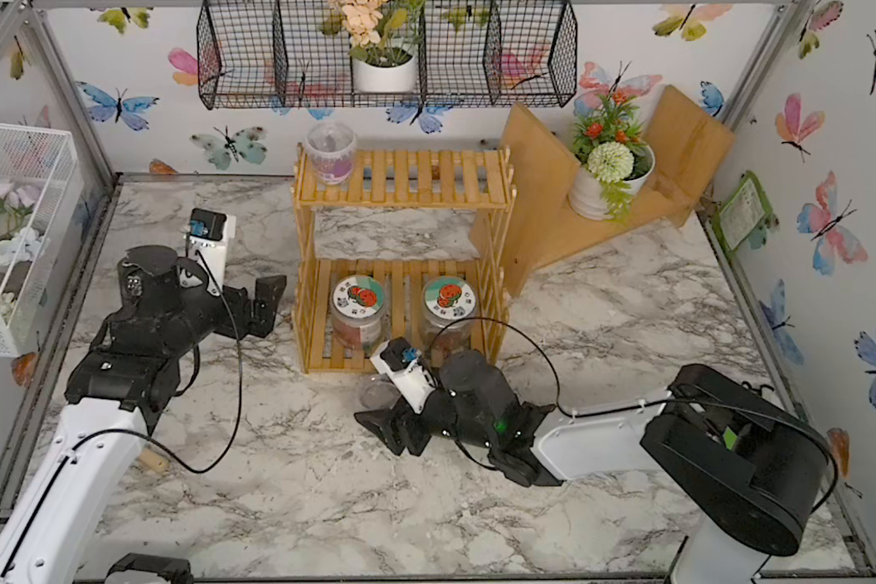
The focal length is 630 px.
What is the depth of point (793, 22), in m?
0.982
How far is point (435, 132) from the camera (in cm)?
118.0
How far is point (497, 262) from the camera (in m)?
0.921
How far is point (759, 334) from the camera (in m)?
1.050
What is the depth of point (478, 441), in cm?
74.2
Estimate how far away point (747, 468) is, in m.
0.474
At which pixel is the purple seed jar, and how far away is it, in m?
(331, 144), 0.807 m
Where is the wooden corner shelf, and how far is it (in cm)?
(533, 223), 96.2 cm
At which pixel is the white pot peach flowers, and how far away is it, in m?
(379, 21), 0.842 m
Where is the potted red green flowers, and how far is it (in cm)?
(609, 143), 96.1 cm
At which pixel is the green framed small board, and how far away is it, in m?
(747, 208), 1.125 m
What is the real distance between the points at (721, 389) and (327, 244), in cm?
72.9
